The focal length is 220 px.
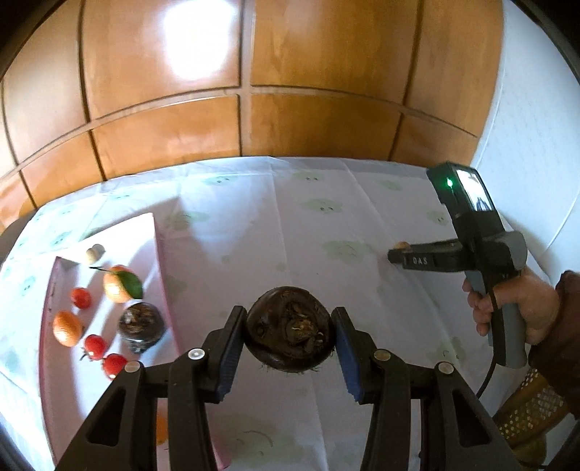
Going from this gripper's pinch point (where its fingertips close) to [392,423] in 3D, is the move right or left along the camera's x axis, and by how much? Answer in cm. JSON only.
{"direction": "right", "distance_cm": 2.8}

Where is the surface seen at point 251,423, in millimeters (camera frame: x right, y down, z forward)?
(-29, 136, 136)

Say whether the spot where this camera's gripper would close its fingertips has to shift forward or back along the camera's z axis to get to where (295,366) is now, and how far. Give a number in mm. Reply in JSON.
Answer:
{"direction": "back", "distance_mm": 36}

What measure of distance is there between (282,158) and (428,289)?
38.3cm

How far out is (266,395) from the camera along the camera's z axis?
15.6 centimetres

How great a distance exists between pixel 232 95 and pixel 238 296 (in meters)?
0.397

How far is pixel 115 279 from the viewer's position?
0.175 metres

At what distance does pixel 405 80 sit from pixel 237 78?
389 mm

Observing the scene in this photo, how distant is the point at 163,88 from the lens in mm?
307

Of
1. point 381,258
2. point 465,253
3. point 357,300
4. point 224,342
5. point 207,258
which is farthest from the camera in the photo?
point 381,258

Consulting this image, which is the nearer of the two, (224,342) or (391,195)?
(224,342)

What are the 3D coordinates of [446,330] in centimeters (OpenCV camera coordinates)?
(18.8, 9.3, 20.5)

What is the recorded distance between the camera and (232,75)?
32.6cm

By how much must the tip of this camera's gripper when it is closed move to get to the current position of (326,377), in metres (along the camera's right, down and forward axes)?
(0.033, 0.075, 0.040)

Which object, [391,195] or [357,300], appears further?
[391,195]

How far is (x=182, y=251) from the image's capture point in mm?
256

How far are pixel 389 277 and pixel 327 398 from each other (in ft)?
0.540

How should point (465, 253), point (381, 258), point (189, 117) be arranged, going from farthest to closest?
1. point (189, 117)
2. point (381, 258)
3. point (465, 253)

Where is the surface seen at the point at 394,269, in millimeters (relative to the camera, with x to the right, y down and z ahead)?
(139, 22, 267)

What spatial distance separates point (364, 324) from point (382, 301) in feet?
0.131

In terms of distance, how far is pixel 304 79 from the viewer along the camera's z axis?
1.165 feet

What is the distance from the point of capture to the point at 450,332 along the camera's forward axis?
20.3 cm

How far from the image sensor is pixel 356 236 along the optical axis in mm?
306

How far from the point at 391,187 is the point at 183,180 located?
1.379 feet

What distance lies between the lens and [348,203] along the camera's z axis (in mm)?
360

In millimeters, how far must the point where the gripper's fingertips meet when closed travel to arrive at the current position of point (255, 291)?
104

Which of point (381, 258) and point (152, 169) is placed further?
point (152, 169)
